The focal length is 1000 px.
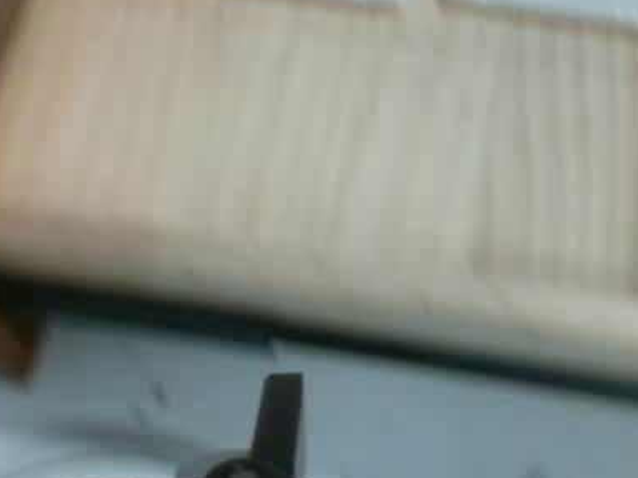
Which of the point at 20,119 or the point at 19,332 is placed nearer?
the point at 19,332

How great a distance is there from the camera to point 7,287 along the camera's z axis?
366 mm

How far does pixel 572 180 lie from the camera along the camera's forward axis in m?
0.453

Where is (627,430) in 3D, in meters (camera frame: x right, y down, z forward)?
(0.126, 0.078, 0.411)

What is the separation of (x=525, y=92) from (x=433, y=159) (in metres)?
0.057

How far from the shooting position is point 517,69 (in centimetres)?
47.6

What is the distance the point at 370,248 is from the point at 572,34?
0.148 meters

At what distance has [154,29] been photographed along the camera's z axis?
49.1 cm

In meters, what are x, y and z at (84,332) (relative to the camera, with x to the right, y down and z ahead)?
(-0.100, 0.040, 0.436)

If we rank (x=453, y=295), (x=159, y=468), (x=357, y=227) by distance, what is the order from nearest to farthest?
1. (x=453, y=295)
2. (x=159, y=468)
3. (x=357, y=227)

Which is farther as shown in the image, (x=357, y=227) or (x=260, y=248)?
(x=357, y=227)

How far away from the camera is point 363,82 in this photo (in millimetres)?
476

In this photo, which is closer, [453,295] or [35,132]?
[453,295]

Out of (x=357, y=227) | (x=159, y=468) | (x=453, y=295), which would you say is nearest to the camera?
(x=453, y=295)

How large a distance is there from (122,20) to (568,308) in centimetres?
27.7

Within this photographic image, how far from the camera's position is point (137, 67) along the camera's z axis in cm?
48.3

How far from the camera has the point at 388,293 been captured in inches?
12.80

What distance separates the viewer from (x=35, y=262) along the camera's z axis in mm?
346

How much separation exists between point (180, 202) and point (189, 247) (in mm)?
126

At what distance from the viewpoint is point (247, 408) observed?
0.421 m

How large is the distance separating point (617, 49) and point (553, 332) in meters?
0.208

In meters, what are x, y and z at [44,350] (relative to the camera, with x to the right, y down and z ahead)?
(-0.116, 0.047, 0.433)

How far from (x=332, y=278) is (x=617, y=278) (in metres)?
0.165
